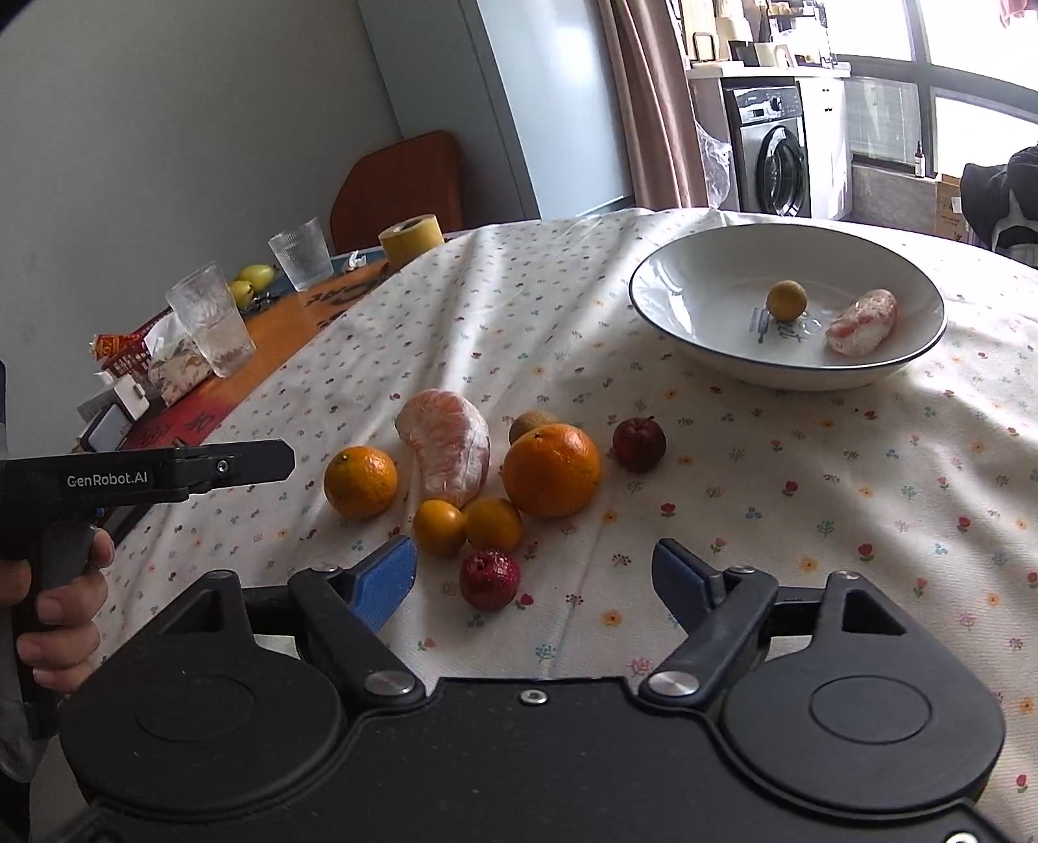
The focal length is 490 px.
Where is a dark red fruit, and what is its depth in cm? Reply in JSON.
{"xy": [639, 443], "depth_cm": 21.7}
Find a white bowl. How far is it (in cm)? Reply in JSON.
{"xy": [704, 285], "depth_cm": 32.3}
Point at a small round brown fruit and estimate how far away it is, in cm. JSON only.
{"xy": [787, 299], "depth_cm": 26.8}
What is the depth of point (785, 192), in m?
1.557
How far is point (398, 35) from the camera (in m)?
0.924
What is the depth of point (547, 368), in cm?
30.8
